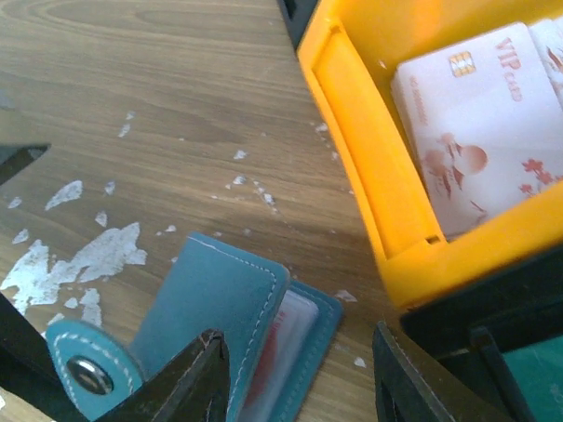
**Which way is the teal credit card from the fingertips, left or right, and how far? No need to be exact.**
right by 8 cm

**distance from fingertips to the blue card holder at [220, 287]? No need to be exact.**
5 cm

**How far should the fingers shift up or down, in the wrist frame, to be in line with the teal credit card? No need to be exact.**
down by 2 cm

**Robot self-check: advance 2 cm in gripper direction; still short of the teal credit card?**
no

